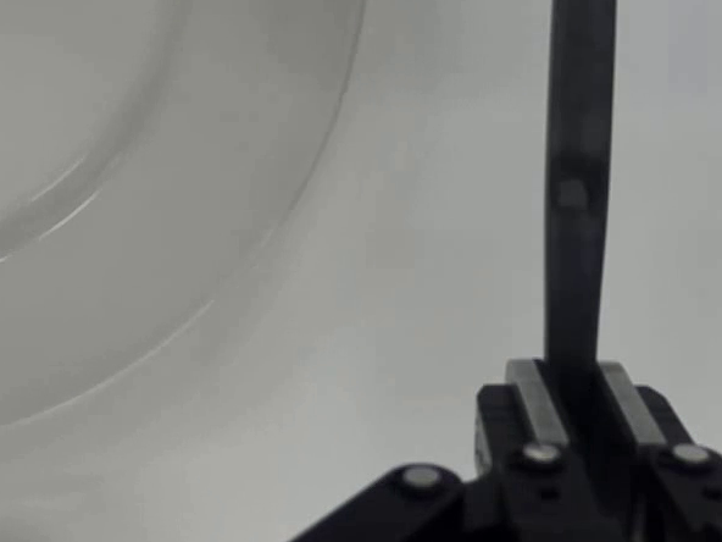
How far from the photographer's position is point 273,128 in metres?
0.202

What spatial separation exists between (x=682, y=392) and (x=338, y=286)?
0.362ft

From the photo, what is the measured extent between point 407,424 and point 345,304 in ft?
0.133

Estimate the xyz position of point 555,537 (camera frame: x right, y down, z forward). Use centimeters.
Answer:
(2.3, 3.2, 9.6)

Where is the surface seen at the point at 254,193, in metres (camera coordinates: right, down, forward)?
(-0.025, -0.018, 0.202)

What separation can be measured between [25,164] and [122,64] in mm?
35

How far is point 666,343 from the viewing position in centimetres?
24.5

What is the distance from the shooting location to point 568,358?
0.522ft

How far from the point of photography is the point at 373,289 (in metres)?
0.234

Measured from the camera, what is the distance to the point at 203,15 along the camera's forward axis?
207 mm

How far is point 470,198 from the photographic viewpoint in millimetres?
233

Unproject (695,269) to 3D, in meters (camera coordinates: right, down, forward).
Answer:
(0.099, 0.000, 0.242)

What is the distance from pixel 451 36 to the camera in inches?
8.85

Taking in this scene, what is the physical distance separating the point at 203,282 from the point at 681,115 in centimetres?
14.0

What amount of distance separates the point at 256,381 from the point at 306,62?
89 millimetres

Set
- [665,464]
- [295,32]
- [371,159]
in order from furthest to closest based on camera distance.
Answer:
[371,159]
[295,32]
[665,464]

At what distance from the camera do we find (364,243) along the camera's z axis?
0.761ft

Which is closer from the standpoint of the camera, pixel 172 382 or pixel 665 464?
pixel 665 464

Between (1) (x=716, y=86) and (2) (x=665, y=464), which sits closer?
(2) (x=665, y=464)

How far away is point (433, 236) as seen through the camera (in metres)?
0.233

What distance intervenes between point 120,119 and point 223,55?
0.031 metres

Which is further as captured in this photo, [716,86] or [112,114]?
[716,86]

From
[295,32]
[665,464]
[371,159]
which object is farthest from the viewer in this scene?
[371,159]
